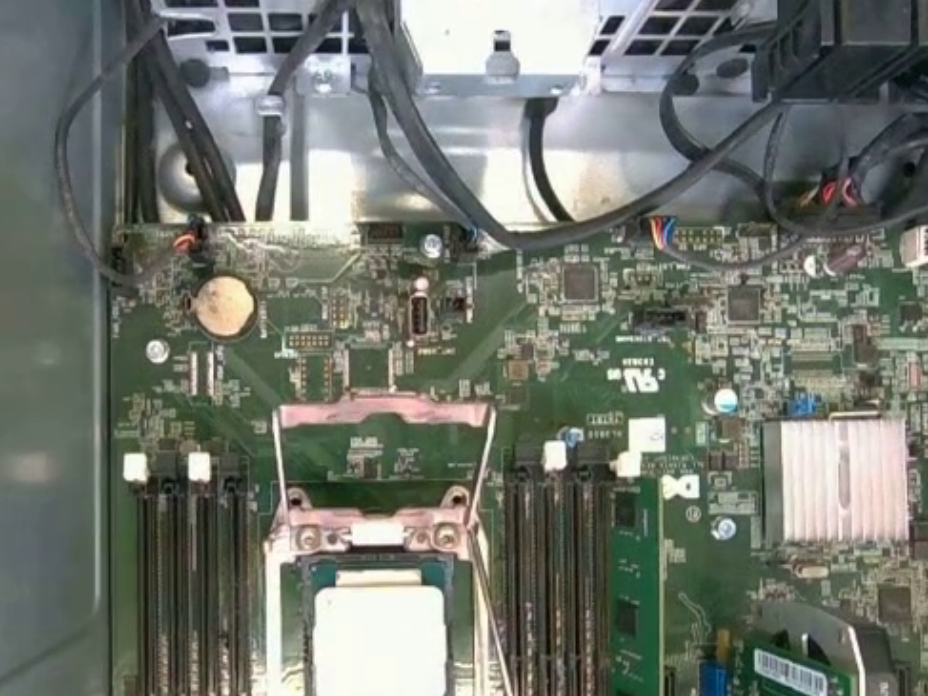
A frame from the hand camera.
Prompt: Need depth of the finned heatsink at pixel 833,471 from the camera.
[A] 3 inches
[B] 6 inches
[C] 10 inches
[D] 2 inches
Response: C

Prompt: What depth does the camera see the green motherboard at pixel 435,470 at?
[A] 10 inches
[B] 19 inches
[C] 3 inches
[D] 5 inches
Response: A

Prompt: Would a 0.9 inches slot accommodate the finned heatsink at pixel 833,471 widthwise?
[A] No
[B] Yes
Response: A

